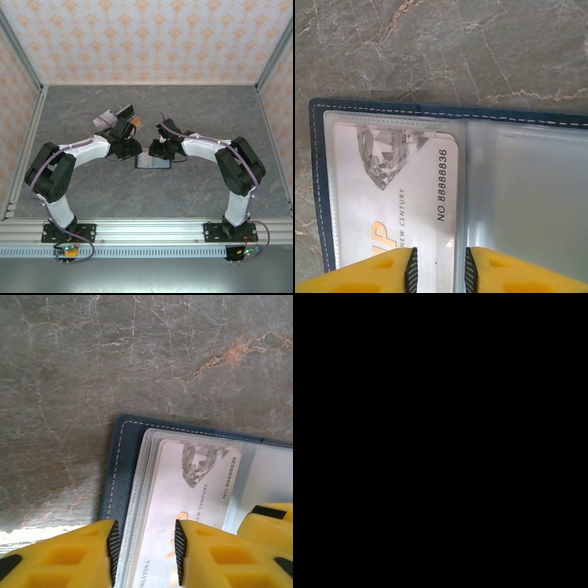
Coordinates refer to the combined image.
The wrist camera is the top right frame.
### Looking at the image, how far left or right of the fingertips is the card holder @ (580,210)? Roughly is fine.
Right by 0.04 m

